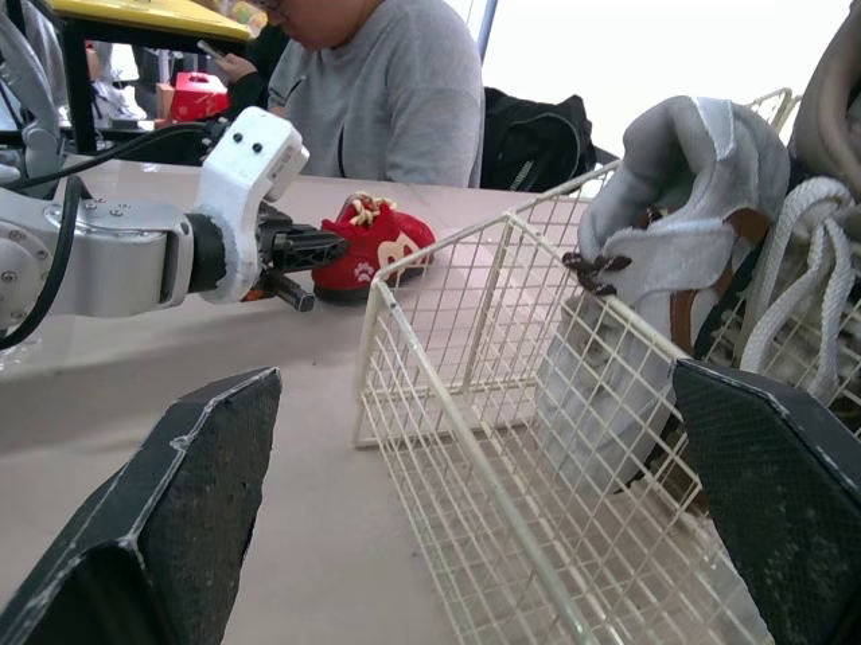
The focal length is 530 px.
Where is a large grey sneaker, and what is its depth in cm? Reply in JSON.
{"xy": [704, 160], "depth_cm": 17.3}
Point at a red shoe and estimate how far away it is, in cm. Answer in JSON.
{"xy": [381, 234], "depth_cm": 40.9}
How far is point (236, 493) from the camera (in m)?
0.08
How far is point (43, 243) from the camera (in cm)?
24.2
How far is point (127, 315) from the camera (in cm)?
28.0
